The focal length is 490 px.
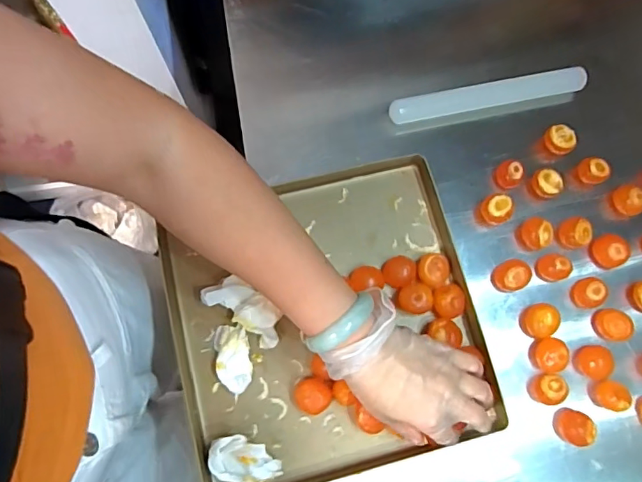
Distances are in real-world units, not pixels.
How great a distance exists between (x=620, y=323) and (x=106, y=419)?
1.561ft

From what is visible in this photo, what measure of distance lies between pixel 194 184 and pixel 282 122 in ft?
2.79

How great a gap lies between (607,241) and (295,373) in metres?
0.35

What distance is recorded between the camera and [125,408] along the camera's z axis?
41.5 cm

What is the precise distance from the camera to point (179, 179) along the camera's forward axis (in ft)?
0.97

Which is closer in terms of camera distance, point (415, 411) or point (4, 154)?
point (4, 154)

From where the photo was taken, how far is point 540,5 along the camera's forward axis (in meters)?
0.87

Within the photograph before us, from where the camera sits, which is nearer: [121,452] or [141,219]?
[121,452]

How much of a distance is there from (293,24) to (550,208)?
611 millimetres

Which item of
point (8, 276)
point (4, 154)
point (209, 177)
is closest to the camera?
point (4, 154)

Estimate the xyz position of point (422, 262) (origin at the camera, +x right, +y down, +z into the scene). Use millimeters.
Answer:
(100, 21, 489)

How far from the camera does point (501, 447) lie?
3.514 feet

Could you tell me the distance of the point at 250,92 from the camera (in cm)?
104.8

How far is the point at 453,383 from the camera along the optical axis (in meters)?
0.39

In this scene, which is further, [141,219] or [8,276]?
[141,219]

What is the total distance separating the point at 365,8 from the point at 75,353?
2.540ft

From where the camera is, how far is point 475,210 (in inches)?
20.78

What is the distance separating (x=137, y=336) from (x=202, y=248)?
20.7cm

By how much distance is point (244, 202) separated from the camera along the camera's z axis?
0.31 metres

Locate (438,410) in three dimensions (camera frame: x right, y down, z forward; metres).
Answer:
(0.091, 0.130, 0.381)

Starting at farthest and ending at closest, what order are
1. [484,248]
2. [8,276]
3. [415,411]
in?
[484,248], [415,411], [8,276]

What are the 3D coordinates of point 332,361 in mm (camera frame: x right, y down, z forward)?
(9, 92, 378)

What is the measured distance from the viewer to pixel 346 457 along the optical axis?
46.7 cm
